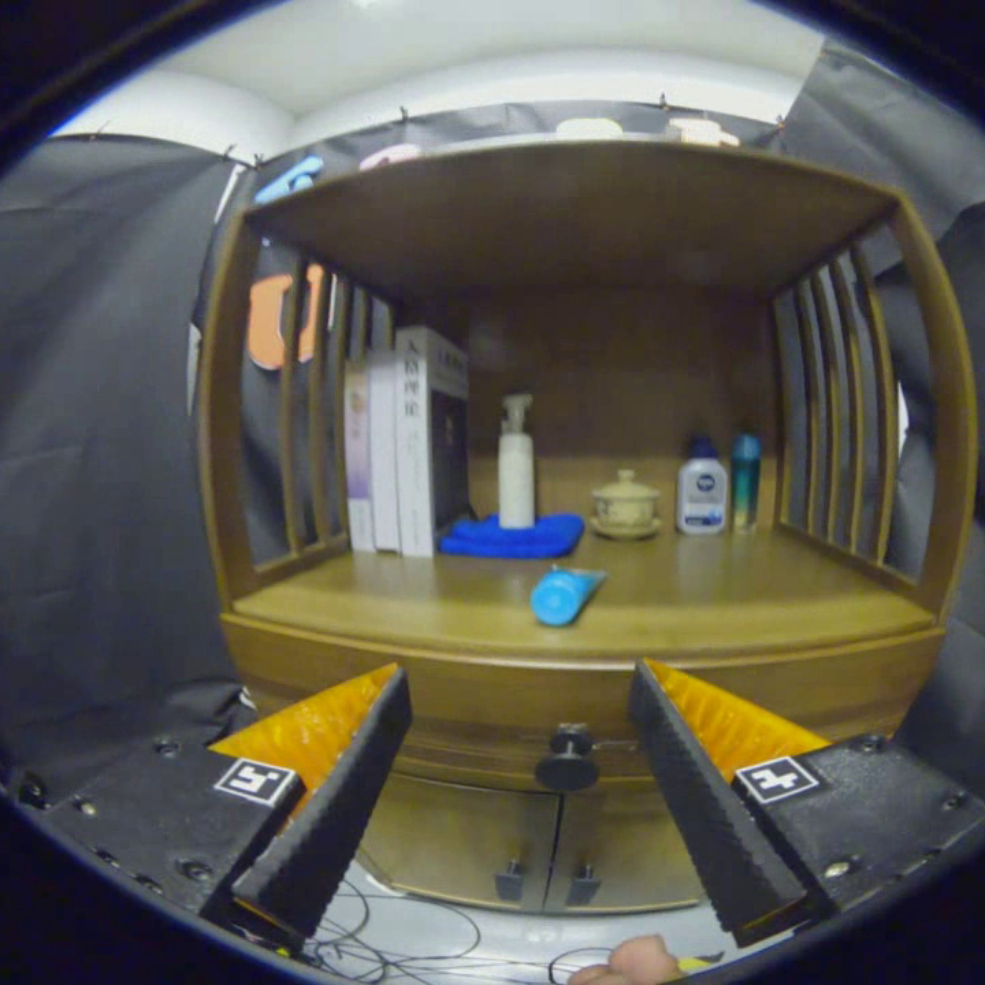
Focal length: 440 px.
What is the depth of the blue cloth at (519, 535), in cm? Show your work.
Real size ≈ 14.5 cm
Endpoints: (443, 537), (580, 535)
Size in the image = √((580 - 443)² + (537 - 535)²) = 137 px
Depth = focal length · real size / size in the image = 440 · 14.5 / 137 = 46.6 cm
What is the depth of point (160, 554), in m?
0.79
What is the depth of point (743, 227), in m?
0.30
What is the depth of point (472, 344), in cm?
55.6
